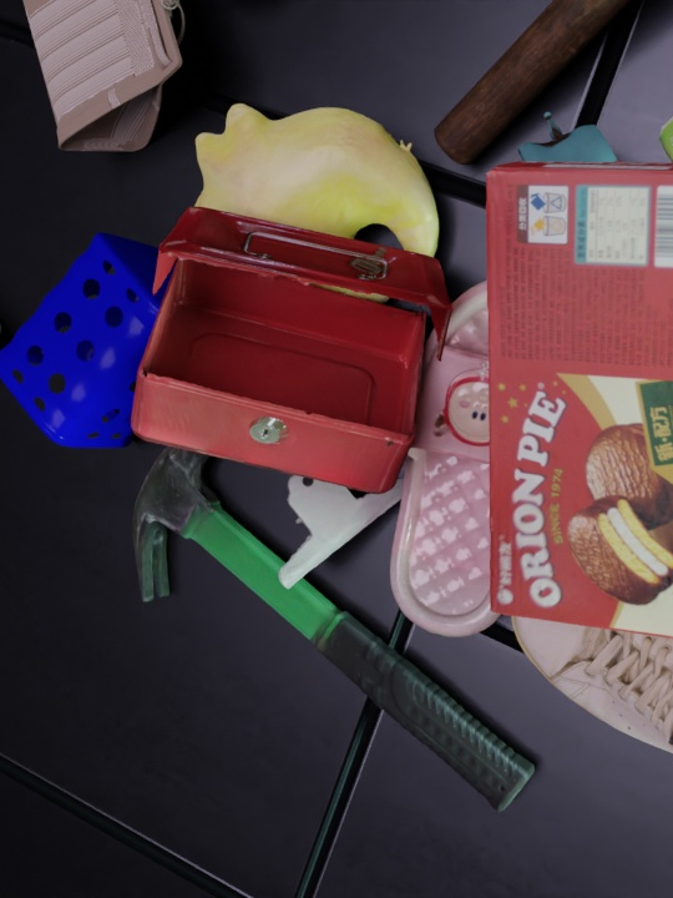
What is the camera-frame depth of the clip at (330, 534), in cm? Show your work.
Edge pixels: (287, 499), (400, 499)
Real size across the line of sight ~ 7.1 cm
Apparent size = 400 - 287 = 113 px
Focal length ~ 1140 px
Distance from the camera = focal length * real size / apparent size = 1140 * 7.1 / 113 = 71.6 cm
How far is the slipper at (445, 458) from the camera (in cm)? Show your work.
Edge pixels: (458, 297), (471, 635)
Real size across the line of sight ~ 20.3 cm
Apparent size = sqrt((471 - 458)**2 + (635 - 297)**2) = 338 px
Distance from the camera = focal length * real size / apparent size = 1140 * 20.3 / 338 = 68.5 cm
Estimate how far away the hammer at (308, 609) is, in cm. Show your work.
Edge pixels: (146, 475), (502, 810)
Real size across the line of sight ~ 31.5 cm
Apparent size = sqrt((502 - 146)**2 + (810 - 475)**2) = 489 px
Distance from the camera = focal length * real size / apparent size = 1140 * 31.5 / 489 = 73.4 cm
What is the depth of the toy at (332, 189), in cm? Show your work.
Edge pixels: (195, 143), (433, 194)
Real size across the line of sight ~ 15.2 cm
Apparent size = sqrt((433 - 195)**2 + (194 - 143)**2) = 243 px
Distance from the camera = focal length * real size / apparent size = 1140 * 15.2 / 243 = 71.3 cm
